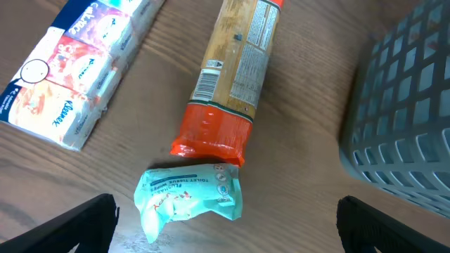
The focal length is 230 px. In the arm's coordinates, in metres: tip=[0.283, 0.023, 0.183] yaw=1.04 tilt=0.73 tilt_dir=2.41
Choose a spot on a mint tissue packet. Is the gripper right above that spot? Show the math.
Mint tissue packet: at (190, 198)
Spot straight below the gripper: (200, 196)
Error right in the image: about -0.011 m
Error up in the image: about -0.003 m
Image right, in the arm's axes = (cos(yaw), sin(yaw)) = (cos(1.04), sin(1.04)) = (0.506, 0.862)
Image up, in the arm's axes = (-sin(yaw), cos(yaw)) = (-0.862, 0.506)
Move = error right * image right + error up * image up = -0.011 * (0.506, 0.862) + (-0.003) * (-0.862, 0.506) = (-0.003, -0.011) m
Target = tip + move = (0.283, 0.023) + (-0.003, -0.011) = (0.280, 0.012) m
Length of the move = sqrt((-0.003)^2 + (-0.011)^2) = 0.011 m
Lined up (within 0.02 m)? 0.011 < 0.02, so yes
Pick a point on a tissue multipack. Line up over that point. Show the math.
Tissue multipack: at (70, 70)
Spot straight below the gripper: (200, 196)
Error right in the image: about -0.143 m
Error up in the image: about 0.126 m
Image right, in the arm's axes = (cos(yaw), sin(yaw)) = (cos(1.04), sin(1.04)) = (0.506, 0.862)
Image up, in the arm's axes = (-sin(yaw), cos(yaw)) = (-0.862, 0.506)
Move = error right * image right + error up * image up = -0.143 * (0.506, 0.862) + 0.126 * (-0.862, 0.506) = (-0.181, -0.060) m
Target = tip + move = (0.283, 0.023) + (-0.181, -0.060) = (0.102, -0.037) m
Length of the move = sqrt((-0.181)^2 + (-0.060)^2) = 0.191 m
Lined up before moving (within 0.02 m)? 0.191 >= 0.02, so no
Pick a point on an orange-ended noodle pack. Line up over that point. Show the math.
Orange-ended noodle pack: at (235, 70)
Spot straight below the gripper: (200, 196)
Error right in the image: about 0.041 m
Error up in the image: about 0.154 m
Image right, in the arm's axes = (cos(yaw), sin(yaw)) = (cos(1.04), sin(1.04)) = (0.506, 0.862)
Image up, in the arm's axes = (-sin(yaw), cos(yaw)) = (-0.862, 0.506)
Move = error right * image right + error up * image up = 0.041 * (0.506, 0.862) + 0.154 * (-0.862, 0.506) = (-0.112, 0.113) m
Target = tip + move = (0.283, 0.023) + (-0.112, 0.113) = (0.171, 0.136) m
Length of the move = sqrt((-0.112)^2 + 0.113^2) = 0.159 m
Lined up before moving (within 0.02 m)? 0.159 >= 0.02, so no
